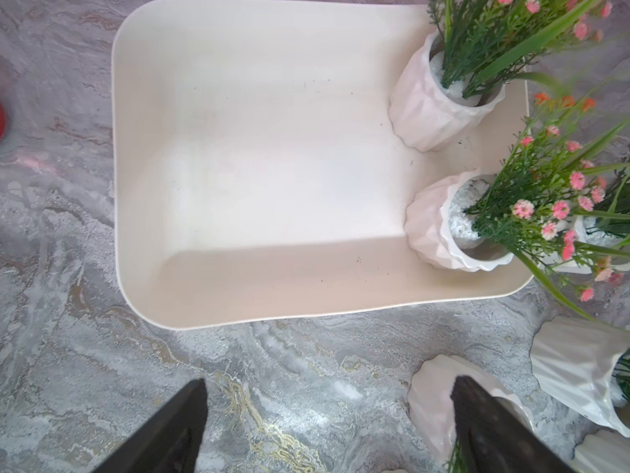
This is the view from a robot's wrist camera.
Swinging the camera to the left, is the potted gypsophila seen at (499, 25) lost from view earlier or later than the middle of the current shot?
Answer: Earlier.
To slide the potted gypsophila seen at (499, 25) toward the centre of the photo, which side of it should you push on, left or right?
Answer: Right.
